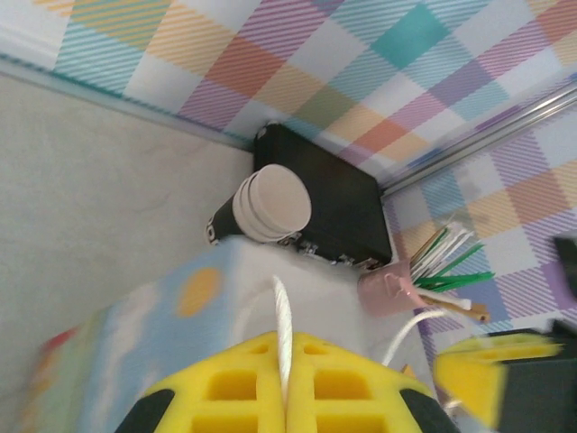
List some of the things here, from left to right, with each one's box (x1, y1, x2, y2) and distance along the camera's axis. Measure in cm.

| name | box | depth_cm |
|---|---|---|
| white paper cup | [248, 164, 312, 235] | 42.7 |
| black case | [254, 124, 392, 269] | 63.6 |
| pink cup | [357, 261, 427, 317] | 64.0 |
| green straw | [416, 272, 493, 284] | 63.0 |
| white straw | [416, 288, 472, 310] | 52.3 |

